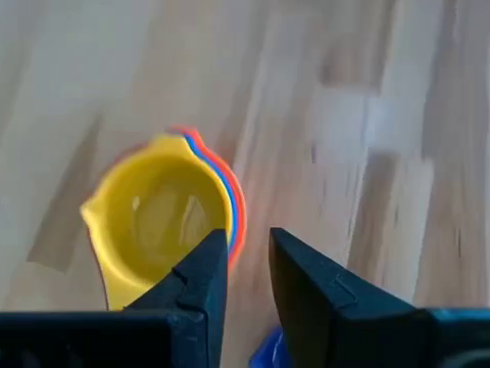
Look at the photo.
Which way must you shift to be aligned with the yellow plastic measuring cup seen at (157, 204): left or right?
Left
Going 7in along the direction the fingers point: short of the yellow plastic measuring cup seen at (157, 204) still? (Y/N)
N
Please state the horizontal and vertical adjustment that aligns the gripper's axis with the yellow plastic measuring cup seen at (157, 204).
Left: 1.9in, then down: 1.1in
